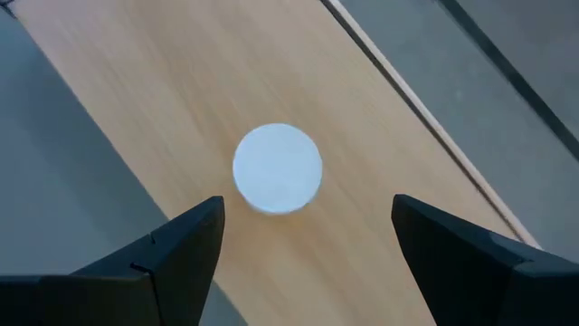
**Please compute the straight-line distance between the white cap at [277, 169] and the board at [136, 91]. Use a full sentence.**
The distance of the white cap at [277, 169] from the board at [136, 91] is about 13.3 centimetres.

**Which one is closer to the lens, the white cap at [277, 169] or the board at [136, 91], in this image? Use a full sentence.**
Weighing the white cap at [277, 169] against the board at [136, 91] for camera distance, the nearer is the white cap.

**What's the minimum gripper opening that fits around the white cap at [277, 169]? Use a full sentence.**
The span of the white cap at [277, 169] from edge to edge is 4.3 centimetres.

